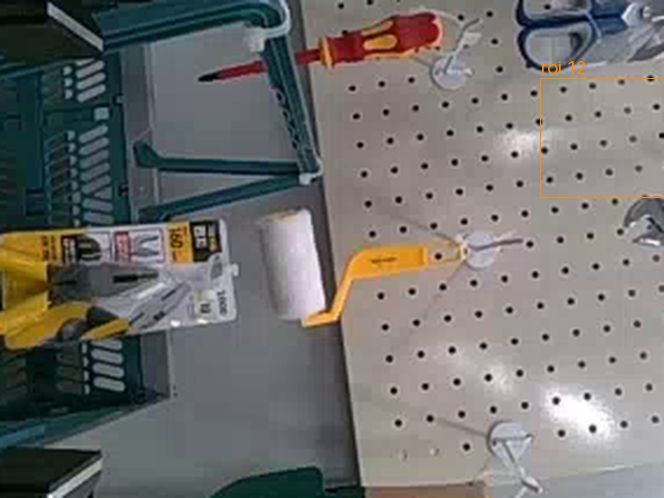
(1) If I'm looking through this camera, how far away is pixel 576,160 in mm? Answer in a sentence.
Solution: I'd say 472 mm.
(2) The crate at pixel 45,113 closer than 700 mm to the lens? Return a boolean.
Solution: true
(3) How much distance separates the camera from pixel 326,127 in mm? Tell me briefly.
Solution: Close to 490 mm.
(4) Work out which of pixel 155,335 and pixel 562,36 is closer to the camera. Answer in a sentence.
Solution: That's pixel 155,335.
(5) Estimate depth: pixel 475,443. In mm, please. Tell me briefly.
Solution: Roughly 448 mm.
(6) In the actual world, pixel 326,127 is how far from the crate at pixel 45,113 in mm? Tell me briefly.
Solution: Roughly 234 mm.
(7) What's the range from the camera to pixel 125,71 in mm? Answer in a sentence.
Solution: It's about 386 mm away.
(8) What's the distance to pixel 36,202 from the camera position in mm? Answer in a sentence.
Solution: Its depth is about 374 mm.
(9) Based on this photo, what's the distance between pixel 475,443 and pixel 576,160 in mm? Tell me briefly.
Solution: approx 281 mm
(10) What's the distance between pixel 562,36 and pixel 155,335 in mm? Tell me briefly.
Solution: Best guess: 398 mm.
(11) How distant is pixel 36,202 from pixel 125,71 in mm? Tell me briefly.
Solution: About 116 mm, straight-line.
